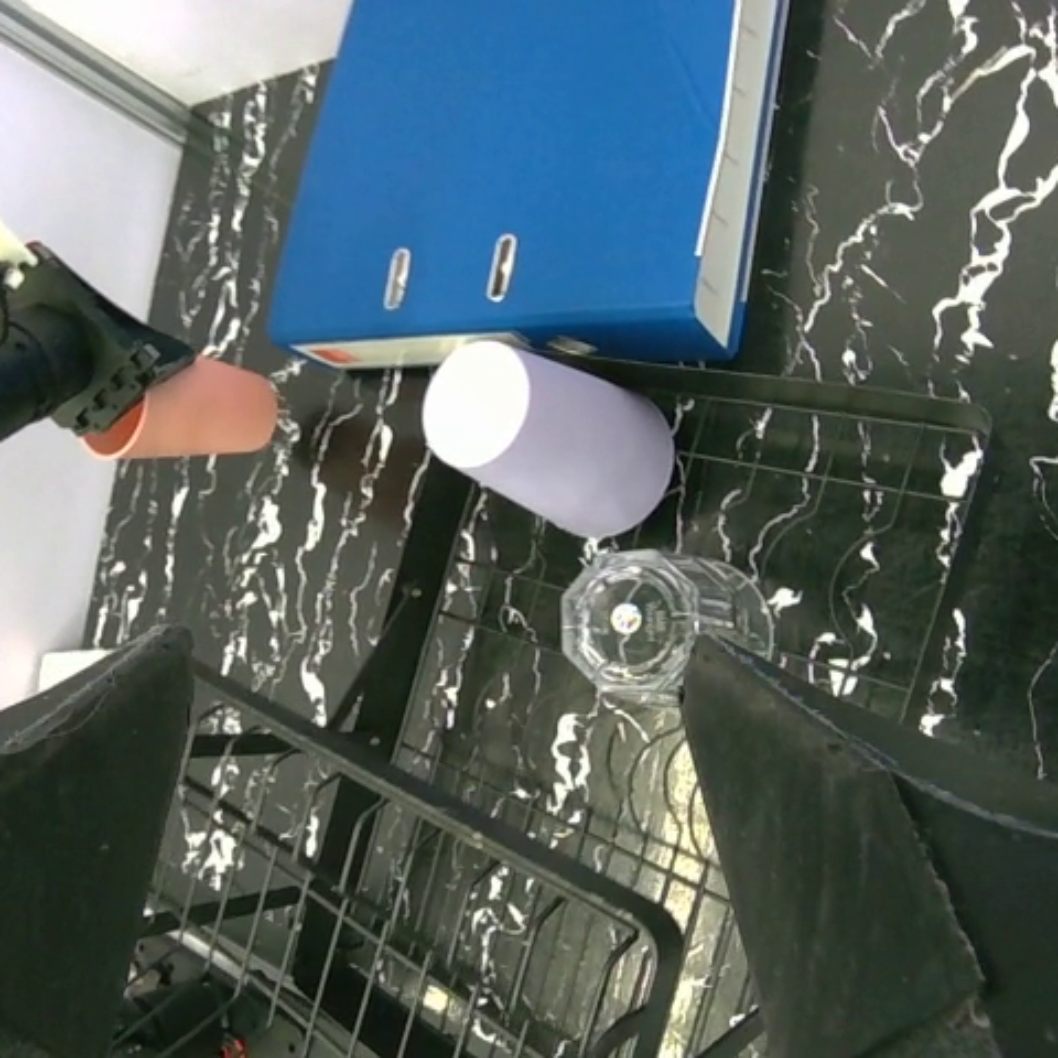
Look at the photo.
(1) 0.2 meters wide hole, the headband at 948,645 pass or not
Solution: not in frame
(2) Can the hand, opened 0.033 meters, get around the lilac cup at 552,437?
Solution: no
